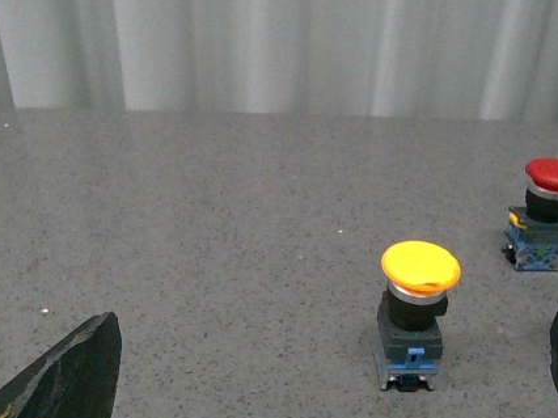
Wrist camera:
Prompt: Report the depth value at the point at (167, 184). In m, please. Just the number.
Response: 0.506

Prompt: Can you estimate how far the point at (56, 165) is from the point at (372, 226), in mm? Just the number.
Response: 331

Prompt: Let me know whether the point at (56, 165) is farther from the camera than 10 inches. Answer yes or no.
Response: yes

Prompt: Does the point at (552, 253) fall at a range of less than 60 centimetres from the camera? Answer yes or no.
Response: yes

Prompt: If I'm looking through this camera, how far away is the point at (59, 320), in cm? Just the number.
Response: 32.9

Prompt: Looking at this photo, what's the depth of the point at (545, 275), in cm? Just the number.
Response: 37.8

